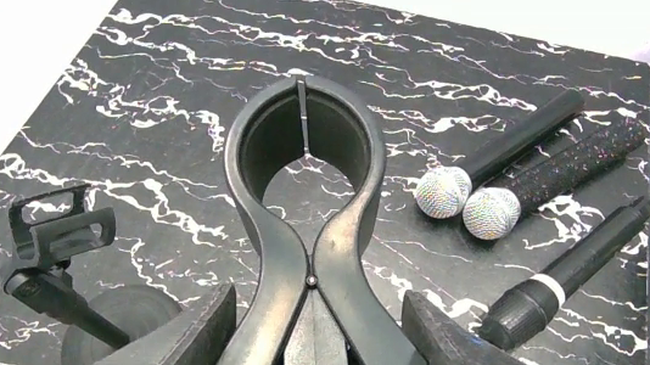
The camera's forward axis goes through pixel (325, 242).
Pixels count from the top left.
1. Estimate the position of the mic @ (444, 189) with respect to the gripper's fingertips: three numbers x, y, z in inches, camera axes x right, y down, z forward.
4.6, -2.7, 12.2
